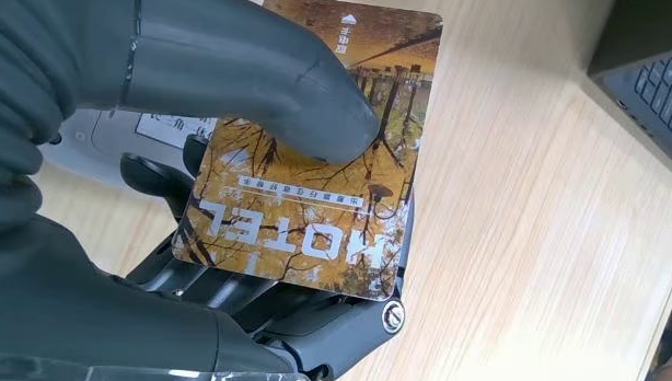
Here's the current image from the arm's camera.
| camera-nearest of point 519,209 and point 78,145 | point 78,145 |
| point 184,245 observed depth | 4.8 inches |
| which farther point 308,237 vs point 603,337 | point 603,337 |
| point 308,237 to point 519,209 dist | 9.7 inches |
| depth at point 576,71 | 12.9 inches |
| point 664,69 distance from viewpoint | 14.1 inches |
